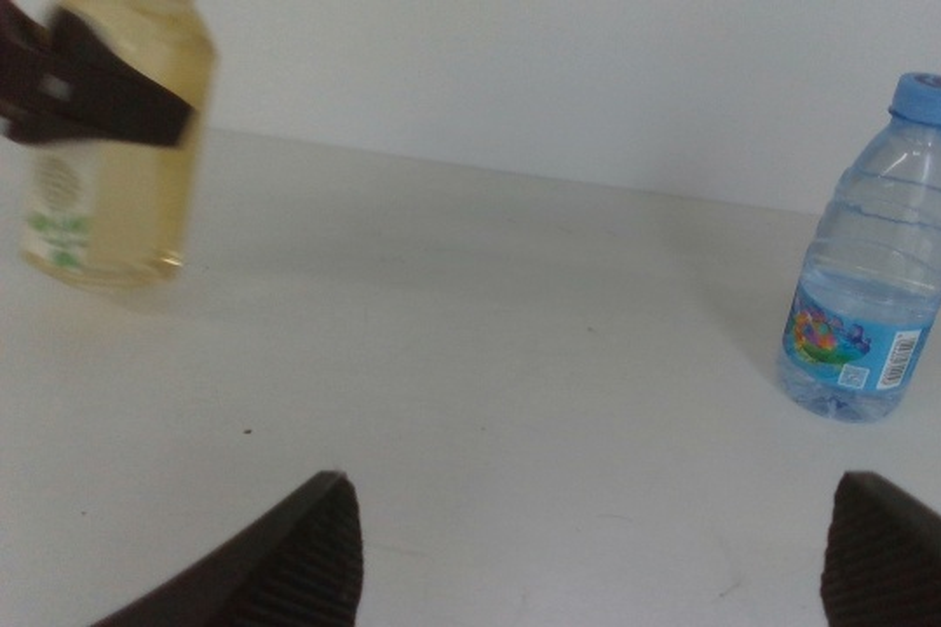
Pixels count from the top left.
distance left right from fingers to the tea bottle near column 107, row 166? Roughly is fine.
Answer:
left by 20 cm
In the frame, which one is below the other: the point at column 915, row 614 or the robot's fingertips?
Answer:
the point at column 915, row 614
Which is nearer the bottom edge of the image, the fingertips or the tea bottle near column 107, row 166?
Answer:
the fingertips
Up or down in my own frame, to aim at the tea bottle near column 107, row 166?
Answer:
up
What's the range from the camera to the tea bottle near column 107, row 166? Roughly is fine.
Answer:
34 cm
